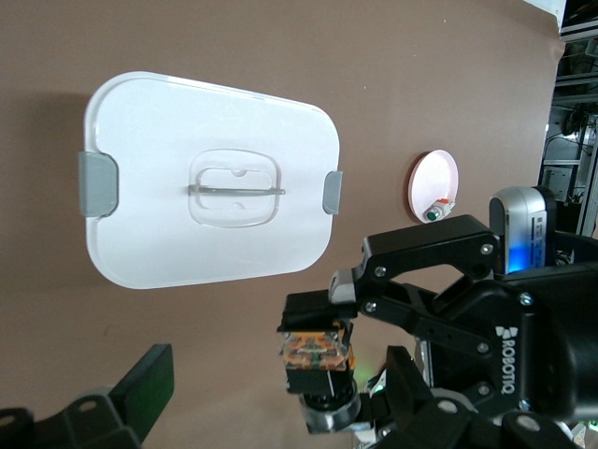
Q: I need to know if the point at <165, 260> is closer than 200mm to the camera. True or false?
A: false
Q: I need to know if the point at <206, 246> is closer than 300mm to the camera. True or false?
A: false
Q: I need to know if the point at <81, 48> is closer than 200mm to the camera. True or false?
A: false
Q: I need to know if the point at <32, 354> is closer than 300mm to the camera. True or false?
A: false
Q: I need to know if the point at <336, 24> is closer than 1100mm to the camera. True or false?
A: true
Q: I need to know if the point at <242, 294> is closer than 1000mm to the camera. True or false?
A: true
